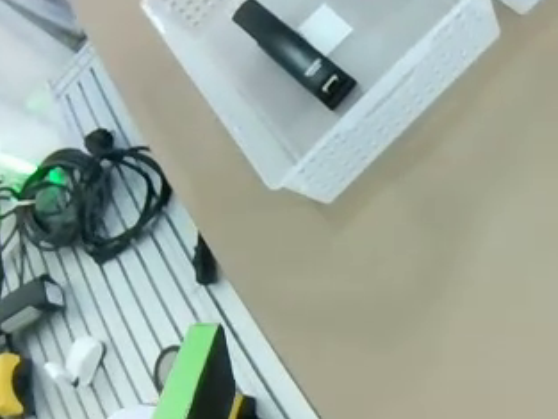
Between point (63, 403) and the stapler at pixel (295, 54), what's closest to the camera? the stapler at pixel (295, 54)
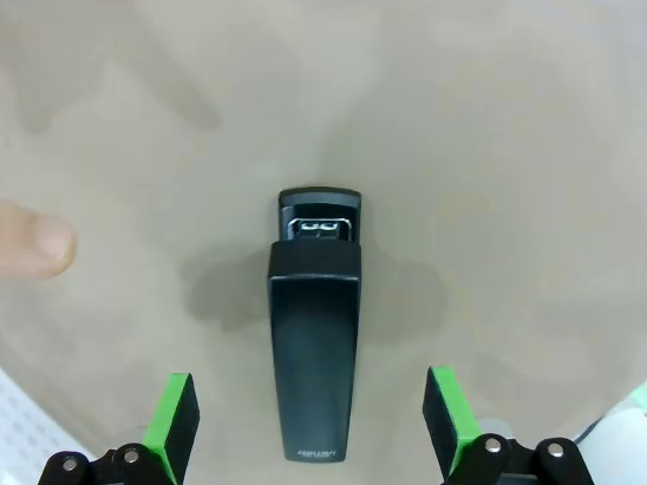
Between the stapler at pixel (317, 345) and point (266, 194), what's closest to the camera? the stapler at pixel (317, 345)
